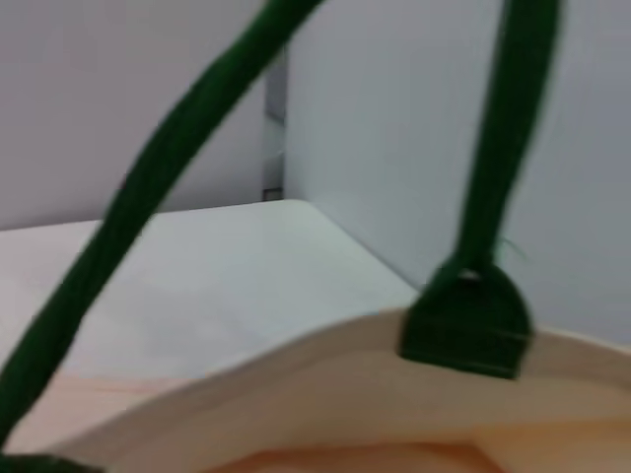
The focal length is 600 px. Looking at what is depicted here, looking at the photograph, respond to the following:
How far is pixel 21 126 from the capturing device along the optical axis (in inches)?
25.43

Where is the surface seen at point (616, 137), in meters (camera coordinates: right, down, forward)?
(0.186, -0.063, 0.380)

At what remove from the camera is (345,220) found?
685 millimetres

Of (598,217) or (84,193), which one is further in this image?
(84,193)

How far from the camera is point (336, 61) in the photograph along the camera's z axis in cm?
65.8

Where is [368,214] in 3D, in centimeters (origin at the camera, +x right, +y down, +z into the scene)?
(4.9, -2.5, 63.4)

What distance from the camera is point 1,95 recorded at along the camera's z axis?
625 millimetres

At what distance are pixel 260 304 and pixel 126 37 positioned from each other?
351mm

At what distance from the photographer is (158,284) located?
1.847 ft

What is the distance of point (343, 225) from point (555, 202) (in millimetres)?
300

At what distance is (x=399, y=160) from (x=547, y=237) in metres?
0.172

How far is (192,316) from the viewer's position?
50.8 centimetres

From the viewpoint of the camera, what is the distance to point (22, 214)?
2.221 ft

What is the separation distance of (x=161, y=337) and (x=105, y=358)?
4.5cm

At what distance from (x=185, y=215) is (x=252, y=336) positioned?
0.278 m

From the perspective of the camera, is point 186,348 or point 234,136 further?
point 234,136

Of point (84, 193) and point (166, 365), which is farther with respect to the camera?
point (84, 193)

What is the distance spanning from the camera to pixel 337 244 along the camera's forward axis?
26.17 inches

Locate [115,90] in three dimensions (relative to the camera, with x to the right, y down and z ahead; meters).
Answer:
(-0.234, -0.168, 0.681)

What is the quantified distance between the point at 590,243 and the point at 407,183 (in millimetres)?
189

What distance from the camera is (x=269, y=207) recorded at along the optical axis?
760 mm
